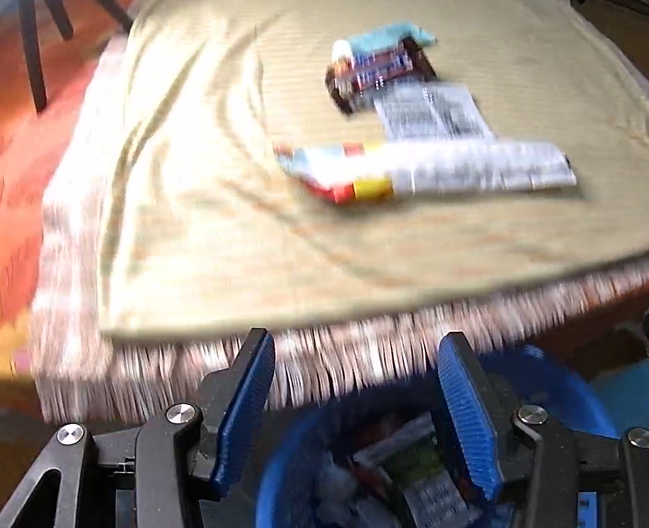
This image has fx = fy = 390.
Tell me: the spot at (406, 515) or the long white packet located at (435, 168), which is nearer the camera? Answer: The long white packet located at (435, 168)
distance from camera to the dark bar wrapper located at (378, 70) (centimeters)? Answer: 25.8 cm
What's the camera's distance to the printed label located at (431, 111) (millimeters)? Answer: 253 mm
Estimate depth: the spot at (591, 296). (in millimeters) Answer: 202 mm
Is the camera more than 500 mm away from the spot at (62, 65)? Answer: No
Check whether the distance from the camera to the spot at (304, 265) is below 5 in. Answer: No
